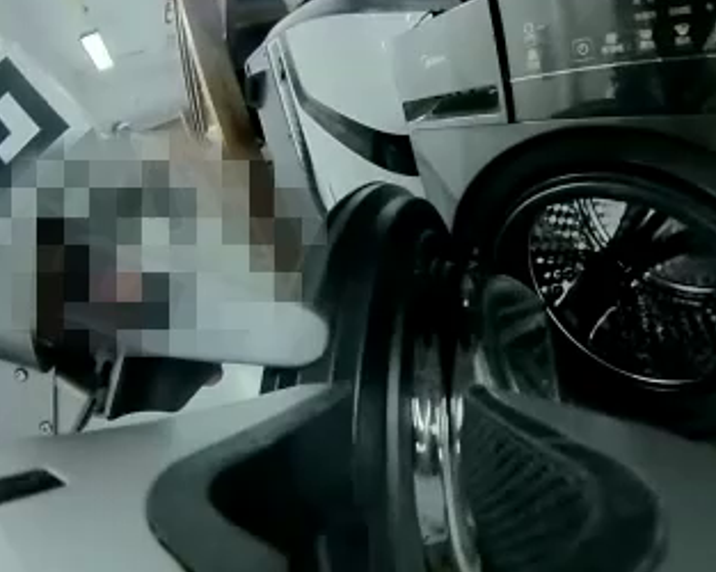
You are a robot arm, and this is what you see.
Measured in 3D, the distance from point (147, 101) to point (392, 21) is 6121 mm.
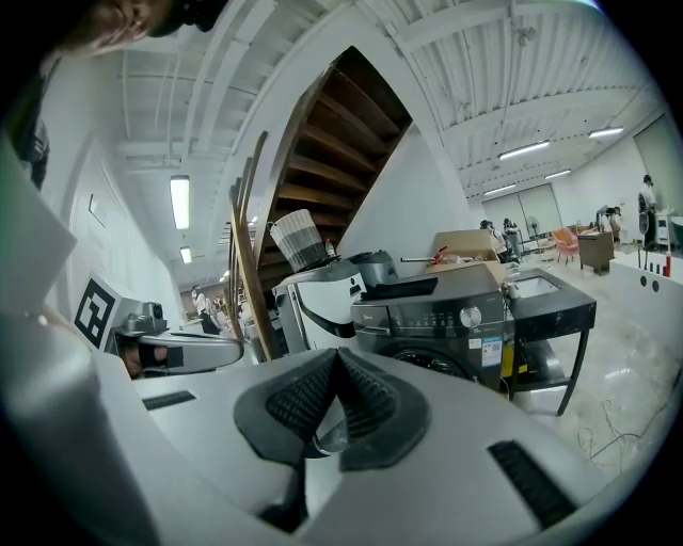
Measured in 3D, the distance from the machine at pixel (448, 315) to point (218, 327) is 5593 mm.
